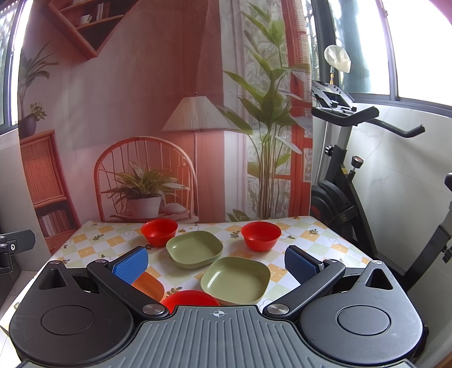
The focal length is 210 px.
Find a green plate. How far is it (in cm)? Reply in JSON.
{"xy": [193, 249], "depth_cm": 60.4}
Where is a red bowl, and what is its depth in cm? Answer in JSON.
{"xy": [157, 229], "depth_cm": 69.1}
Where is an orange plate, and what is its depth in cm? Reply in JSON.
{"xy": [146, 282], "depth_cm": 46.0}
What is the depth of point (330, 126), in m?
1.16
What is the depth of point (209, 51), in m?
0.64
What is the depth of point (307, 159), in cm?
86.1
